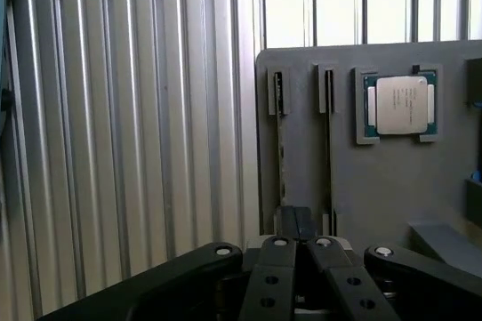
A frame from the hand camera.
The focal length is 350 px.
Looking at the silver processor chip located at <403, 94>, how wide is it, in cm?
about 3.7 cm

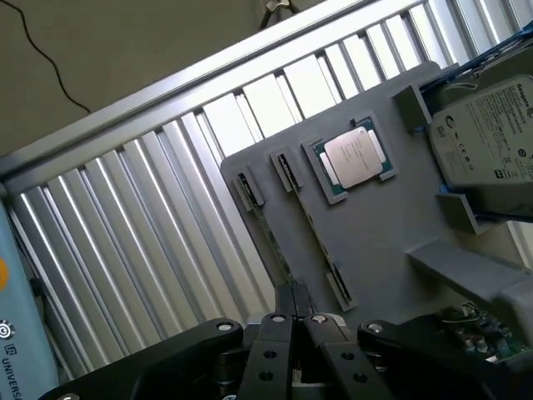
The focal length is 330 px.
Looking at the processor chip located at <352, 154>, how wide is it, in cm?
about 4.3 cm

